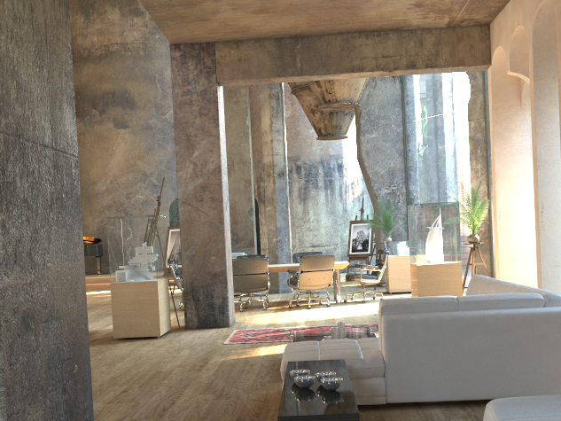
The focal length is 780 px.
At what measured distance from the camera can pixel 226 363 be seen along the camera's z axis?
7372mm

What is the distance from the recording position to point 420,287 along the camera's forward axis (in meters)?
10.4

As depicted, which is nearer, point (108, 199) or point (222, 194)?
point (222, 194)

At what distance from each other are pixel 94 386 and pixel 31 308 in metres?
3.52

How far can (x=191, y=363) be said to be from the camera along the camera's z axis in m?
7.48

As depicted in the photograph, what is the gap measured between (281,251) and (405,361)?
1156 centimetres

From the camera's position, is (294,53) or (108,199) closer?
(294,53)

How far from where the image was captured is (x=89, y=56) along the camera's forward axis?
2448 centimetres

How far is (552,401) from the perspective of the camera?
1.99 meters

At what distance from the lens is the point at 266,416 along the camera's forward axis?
5.09m

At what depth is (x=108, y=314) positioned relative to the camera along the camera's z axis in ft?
44.4

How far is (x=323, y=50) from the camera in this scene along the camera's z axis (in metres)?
10.6

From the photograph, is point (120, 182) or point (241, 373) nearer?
point (241, 373)

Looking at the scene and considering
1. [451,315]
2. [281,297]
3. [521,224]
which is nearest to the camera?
[451,315]

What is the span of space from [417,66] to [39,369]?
8.24 m

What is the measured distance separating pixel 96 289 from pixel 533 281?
14.1 meters

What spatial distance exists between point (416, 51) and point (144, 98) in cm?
1519

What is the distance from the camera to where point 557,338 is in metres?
5.05

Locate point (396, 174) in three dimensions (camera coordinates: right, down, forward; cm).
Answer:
(250, -77, 1691)

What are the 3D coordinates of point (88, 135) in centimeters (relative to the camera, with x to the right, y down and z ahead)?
(-599, -233, 2447)

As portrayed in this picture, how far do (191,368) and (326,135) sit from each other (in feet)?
43.0

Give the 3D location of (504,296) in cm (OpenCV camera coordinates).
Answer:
(151, 58, 522)

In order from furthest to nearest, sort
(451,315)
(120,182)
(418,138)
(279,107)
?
(418,138), (120,182), (279,107), (451,315)
